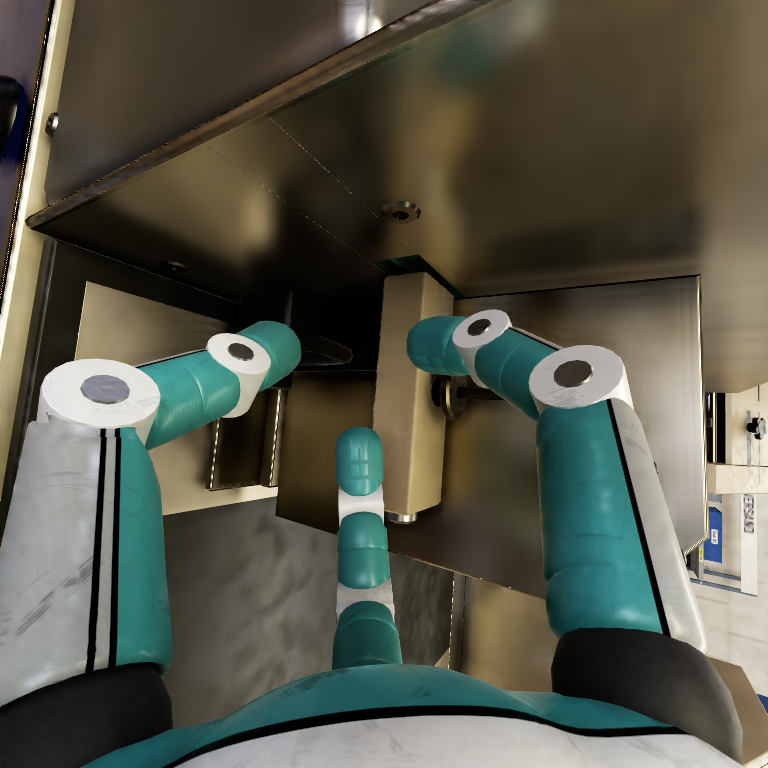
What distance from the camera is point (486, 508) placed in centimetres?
19.8

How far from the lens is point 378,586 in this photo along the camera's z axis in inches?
4.90

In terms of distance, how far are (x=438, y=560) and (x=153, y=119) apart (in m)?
0.227

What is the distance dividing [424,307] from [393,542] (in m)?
0.133

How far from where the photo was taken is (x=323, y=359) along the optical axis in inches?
6.96

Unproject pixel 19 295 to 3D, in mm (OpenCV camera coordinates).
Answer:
(-170, -41, 181)

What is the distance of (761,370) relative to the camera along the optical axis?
37.7 cm

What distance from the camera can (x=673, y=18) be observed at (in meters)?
0.070

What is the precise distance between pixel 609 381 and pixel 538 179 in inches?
3.06

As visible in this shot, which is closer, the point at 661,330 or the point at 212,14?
the point at 212,14

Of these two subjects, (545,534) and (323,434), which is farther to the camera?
(323,434)

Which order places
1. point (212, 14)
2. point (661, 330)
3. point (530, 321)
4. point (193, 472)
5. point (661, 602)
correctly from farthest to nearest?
point (193, 472)
point (530, 321)
point (661, 330)
point (212, 14)
point (661, 602)

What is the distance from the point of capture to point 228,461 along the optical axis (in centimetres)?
25.3

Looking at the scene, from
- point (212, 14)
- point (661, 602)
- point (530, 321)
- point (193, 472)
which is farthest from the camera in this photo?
point (193, 472)

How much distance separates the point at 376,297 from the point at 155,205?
0.116 m

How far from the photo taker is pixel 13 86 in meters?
0.231

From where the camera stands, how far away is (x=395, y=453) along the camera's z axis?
185 mm

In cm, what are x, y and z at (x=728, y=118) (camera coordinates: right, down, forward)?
(8.1, -6.2, 9.1)

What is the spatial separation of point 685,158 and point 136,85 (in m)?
0.183

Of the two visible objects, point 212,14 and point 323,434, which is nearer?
point 212,14

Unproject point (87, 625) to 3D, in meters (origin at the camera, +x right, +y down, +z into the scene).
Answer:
(-0.034, 0.027, 0.044)

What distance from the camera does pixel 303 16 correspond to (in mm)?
97

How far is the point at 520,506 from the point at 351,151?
167 mm
